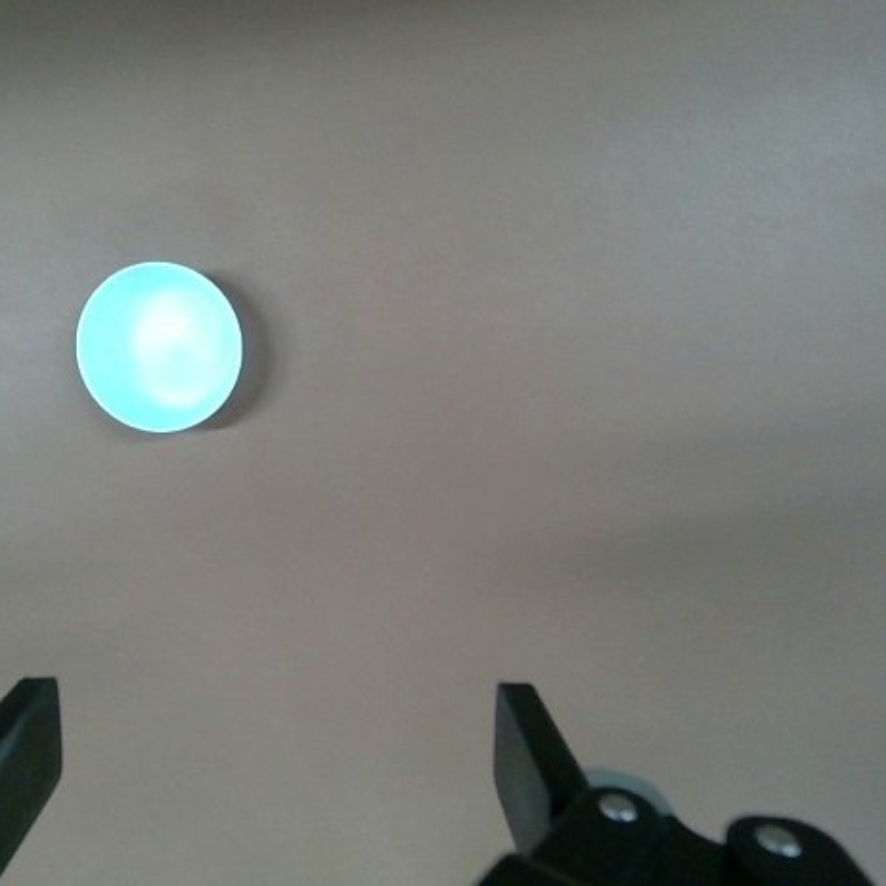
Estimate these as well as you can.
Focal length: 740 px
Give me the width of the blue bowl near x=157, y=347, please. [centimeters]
Around 12.4 cm
